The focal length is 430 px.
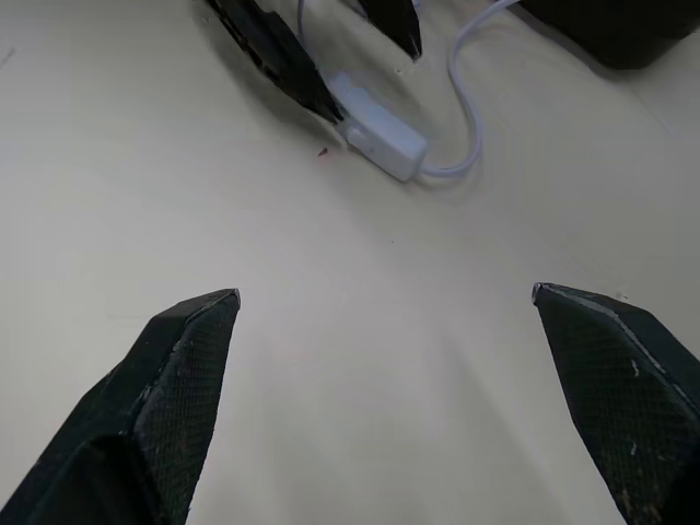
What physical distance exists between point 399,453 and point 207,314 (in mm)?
111

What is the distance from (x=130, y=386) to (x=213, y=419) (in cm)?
2.8

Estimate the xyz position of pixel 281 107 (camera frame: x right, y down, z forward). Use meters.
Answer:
(-0.032, -0.080, 0.223)

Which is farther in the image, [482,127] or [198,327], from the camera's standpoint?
[482,127]

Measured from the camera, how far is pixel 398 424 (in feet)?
0.547

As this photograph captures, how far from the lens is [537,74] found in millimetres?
280

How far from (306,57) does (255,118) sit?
41 mm

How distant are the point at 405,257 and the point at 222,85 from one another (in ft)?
0.419

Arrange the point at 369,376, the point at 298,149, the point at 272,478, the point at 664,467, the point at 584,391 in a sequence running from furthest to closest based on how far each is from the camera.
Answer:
the point at 298,149
the point at 369,376
the point at 272,478
the point at 584,391
the point at 664,467

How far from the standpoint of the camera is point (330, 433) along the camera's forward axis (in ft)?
0.504

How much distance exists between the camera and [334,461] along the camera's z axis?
0.490 feet

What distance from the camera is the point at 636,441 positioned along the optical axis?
0.066 metres

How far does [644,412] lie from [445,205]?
0.167 metres

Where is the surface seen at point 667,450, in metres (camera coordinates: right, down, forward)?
(0.046, 0.027, 0.060)

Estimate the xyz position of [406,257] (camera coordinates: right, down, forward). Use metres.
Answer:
(0.029, -0.002, 0.205)

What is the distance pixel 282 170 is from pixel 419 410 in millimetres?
126

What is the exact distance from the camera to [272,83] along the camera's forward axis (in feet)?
0.746

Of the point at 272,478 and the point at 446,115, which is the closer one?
the point at 272,478

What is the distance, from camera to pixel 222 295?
0.308 feet

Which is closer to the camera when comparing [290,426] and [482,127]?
[290,426]

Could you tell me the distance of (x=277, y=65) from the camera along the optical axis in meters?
0.194

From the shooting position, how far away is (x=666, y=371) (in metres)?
0.062

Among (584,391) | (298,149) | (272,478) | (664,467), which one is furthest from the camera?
(298,149)
